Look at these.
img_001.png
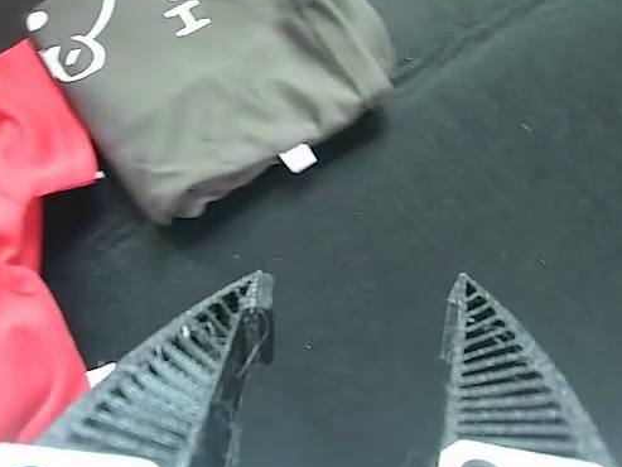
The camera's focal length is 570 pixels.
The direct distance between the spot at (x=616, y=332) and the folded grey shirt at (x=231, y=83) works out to 26.1cm.
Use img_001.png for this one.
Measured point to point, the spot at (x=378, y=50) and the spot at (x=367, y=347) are 16.7cm apart.
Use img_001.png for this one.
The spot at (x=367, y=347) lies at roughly 32.3cm from the camera.
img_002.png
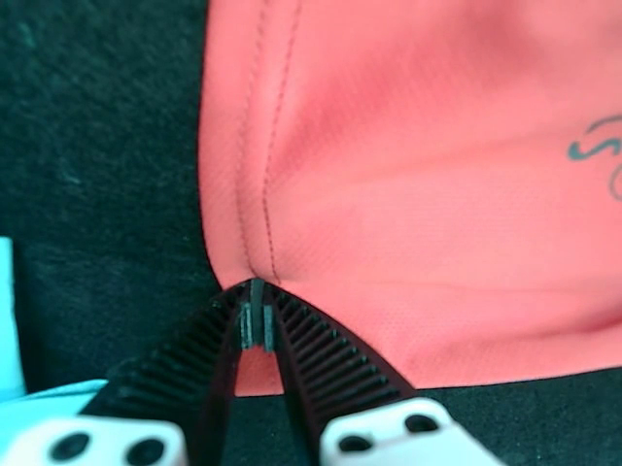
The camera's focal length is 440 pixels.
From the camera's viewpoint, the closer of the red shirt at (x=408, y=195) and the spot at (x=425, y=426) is the spot at (x=425, y=426).
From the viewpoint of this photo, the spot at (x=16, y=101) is 11.0cm away.
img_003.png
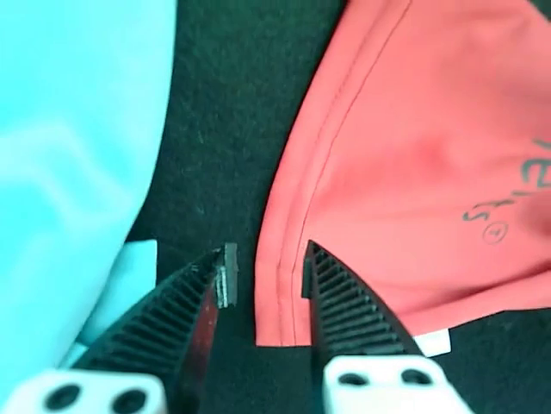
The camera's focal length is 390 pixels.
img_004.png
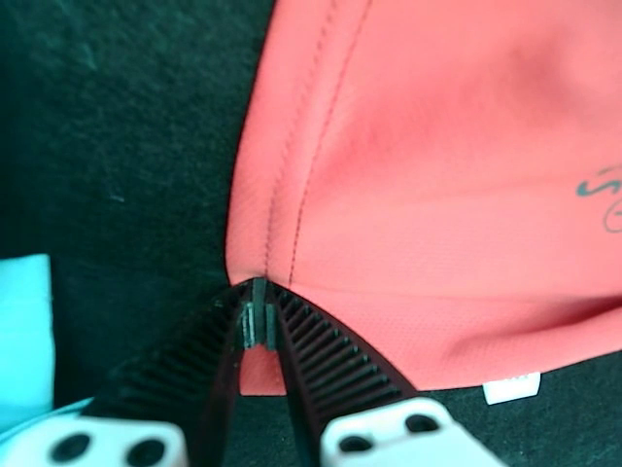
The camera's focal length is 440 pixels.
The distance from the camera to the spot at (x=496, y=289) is 15.5cm.
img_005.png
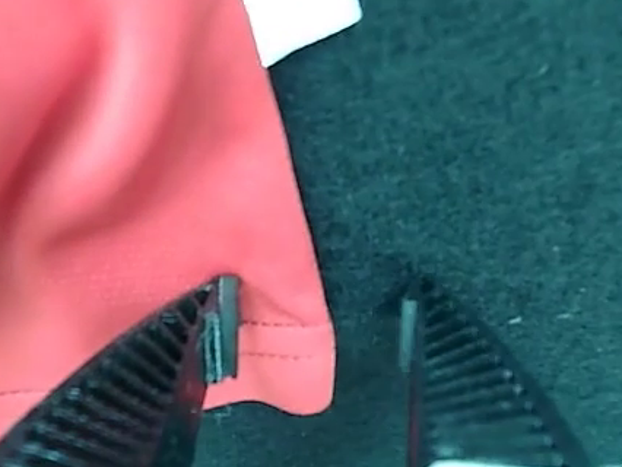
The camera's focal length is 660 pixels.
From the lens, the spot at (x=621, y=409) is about 15.6cm away.
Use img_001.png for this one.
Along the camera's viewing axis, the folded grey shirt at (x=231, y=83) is 31.7cm out.
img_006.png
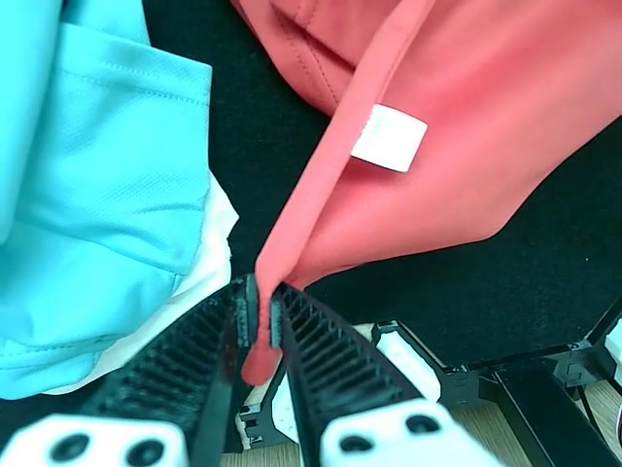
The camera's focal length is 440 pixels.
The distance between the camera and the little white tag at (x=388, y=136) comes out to 14.5cm.
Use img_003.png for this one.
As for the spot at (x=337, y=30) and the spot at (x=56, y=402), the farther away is the spot at (x=337, y=30).
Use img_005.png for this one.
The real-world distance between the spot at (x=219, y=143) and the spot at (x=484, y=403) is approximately 5.9cm.
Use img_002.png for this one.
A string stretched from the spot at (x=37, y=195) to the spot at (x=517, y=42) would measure 13.9cm.
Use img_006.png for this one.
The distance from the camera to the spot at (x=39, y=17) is 14.1cm.
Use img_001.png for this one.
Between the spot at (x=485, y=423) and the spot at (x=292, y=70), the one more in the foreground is the spot at (x=485, y=423).
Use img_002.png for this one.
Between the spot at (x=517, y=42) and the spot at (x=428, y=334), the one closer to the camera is the spot at (x=517, y=42).
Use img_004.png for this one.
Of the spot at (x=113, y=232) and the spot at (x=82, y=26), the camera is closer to the spot at (x=82, y=26).
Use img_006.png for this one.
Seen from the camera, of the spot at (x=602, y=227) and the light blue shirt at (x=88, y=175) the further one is the spot at (x=602, y=227).
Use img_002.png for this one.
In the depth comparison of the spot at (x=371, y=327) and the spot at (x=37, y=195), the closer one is the spot at (x=37, y=195).
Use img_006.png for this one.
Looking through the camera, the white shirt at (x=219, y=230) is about 21.6cm away.
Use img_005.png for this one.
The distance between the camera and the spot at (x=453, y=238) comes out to 13.1cm.
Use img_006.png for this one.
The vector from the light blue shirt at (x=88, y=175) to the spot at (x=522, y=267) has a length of 22.5cm.
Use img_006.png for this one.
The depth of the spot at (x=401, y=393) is 8.7cm.
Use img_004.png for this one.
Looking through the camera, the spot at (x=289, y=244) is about 12.9cm away.
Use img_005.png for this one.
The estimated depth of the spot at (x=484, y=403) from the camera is 9.5cm.
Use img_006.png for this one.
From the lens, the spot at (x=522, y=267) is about 25.1cm away.
